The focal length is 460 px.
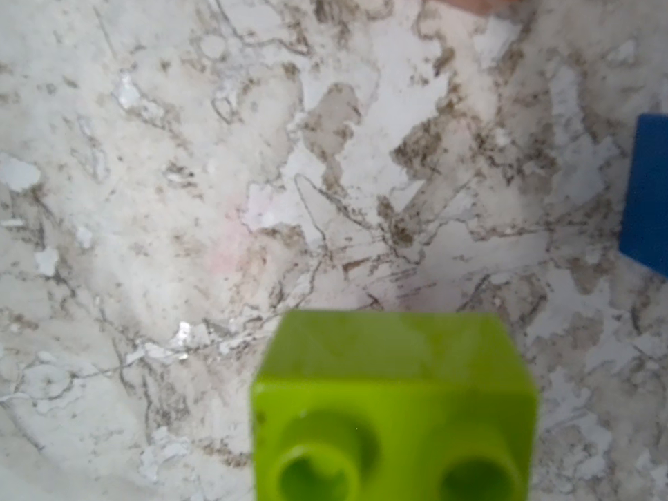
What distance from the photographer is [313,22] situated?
9.6cm

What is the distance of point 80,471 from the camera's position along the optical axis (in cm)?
12.6

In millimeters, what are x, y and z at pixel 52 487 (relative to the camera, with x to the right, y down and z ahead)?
(-72, 57, 127)

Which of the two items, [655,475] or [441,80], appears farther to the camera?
[655,475]

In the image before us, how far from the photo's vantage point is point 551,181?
0.346ft

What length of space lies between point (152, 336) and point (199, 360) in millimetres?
12

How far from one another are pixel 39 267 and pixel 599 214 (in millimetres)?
131

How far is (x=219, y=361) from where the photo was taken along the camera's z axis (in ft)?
0.386

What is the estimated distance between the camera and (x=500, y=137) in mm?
102

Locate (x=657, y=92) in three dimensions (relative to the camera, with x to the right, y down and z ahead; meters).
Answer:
(0.074, -0.034, 0.100)

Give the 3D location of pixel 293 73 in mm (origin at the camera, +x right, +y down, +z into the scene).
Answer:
(-8, -35, 99)

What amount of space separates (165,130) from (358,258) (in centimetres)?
5.0

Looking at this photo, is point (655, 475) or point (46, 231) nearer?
point (46, 231)

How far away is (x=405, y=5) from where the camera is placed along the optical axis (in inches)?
3.73

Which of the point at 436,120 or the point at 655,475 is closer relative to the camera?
the point at 436,120

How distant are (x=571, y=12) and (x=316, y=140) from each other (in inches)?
2.39

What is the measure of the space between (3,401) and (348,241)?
91 mm

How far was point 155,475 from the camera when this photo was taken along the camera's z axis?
12.7 cm

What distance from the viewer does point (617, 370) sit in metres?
0.120

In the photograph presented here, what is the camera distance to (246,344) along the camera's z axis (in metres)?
0.116

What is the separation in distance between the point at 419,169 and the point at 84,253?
0.078m
